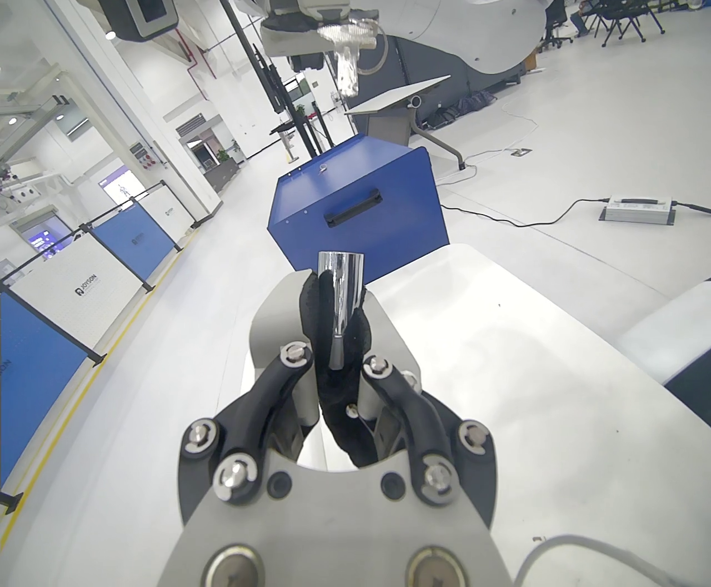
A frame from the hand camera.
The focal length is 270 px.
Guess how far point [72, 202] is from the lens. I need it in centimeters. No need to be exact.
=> Around 478 centimeters.
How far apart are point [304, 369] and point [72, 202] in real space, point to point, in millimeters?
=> Close to 7230 millimeters.
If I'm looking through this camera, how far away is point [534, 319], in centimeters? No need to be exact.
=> Roughly 40 centimeters.
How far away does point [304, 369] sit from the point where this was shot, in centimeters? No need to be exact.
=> Looks like 8 centimeters.
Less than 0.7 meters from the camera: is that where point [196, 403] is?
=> no
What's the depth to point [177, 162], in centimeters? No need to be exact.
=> Depth: 516 centimeters.
